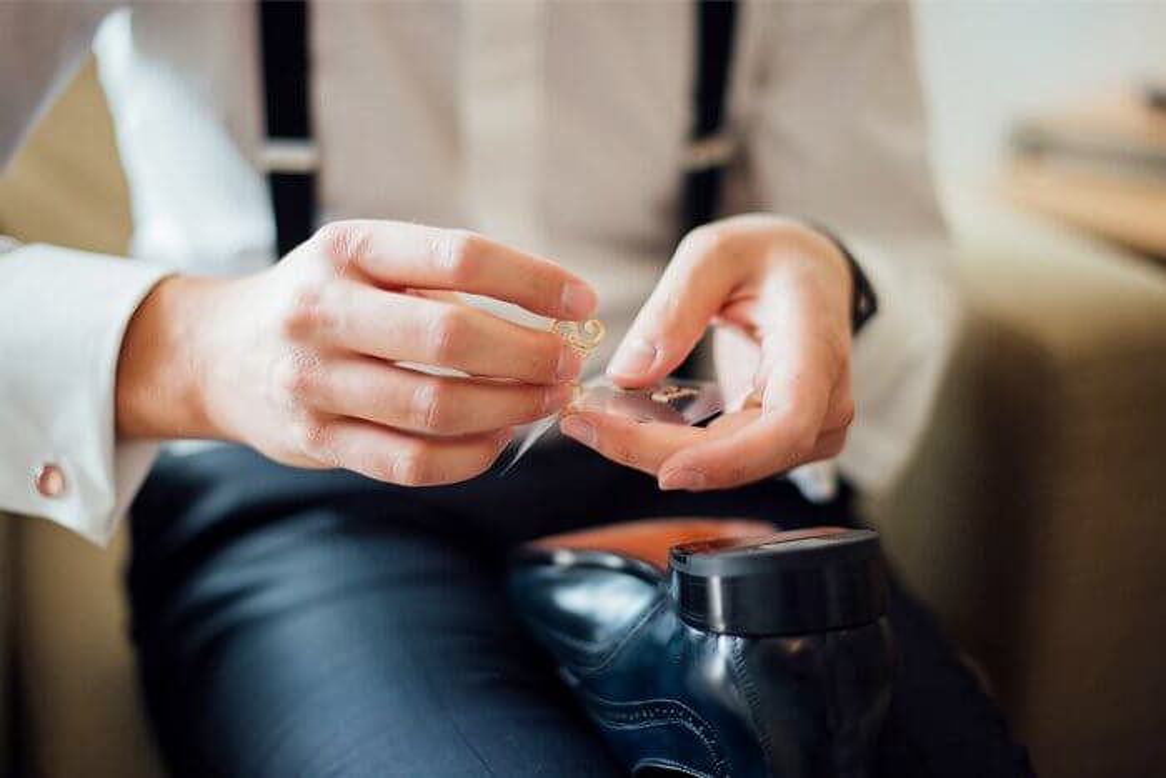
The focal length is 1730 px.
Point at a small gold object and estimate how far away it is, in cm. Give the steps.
Position in the image: (580, 342)
Edges: (575, 403), (580, 322)
Span in the image = √((580 - 575)² + (403 - 322)²) = 81 px
Real span ≈ 2.9 cm
Distance = focal length · real span / span in the image = 1730 · 2.9 / 81 = 61.9 cm
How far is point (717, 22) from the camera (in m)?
0.820
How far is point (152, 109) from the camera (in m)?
0.768
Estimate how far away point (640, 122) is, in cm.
82.6
